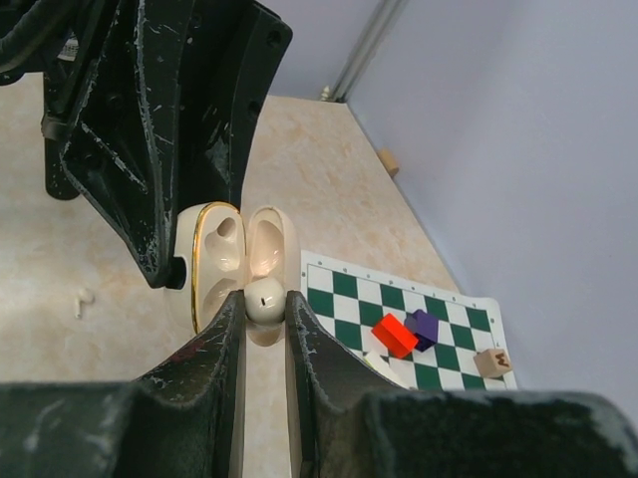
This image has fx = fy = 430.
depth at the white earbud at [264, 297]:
14.0 centimeters
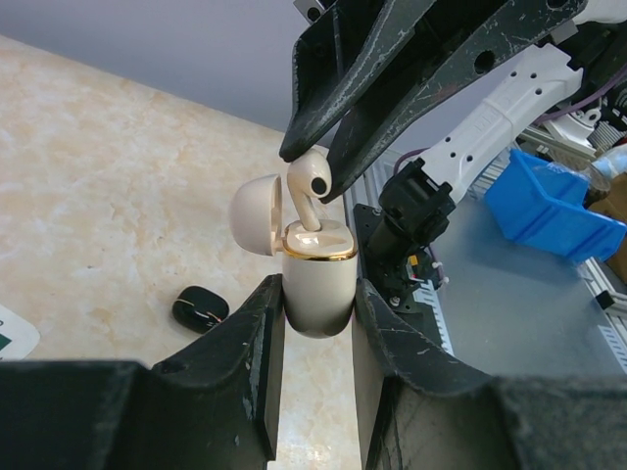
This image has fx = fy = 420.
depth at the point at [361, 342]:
10.8 centimeters
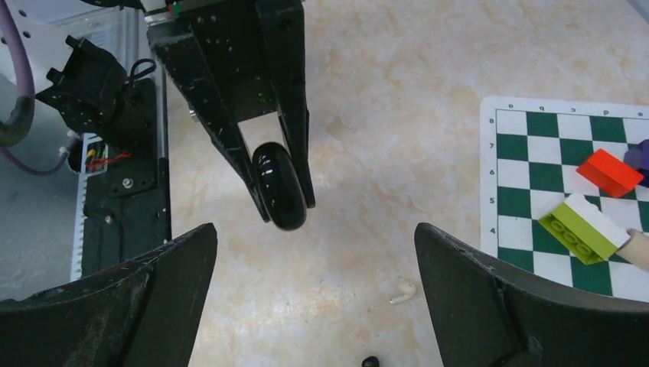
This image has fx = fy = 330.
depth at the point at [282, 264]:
39.4 centimeters
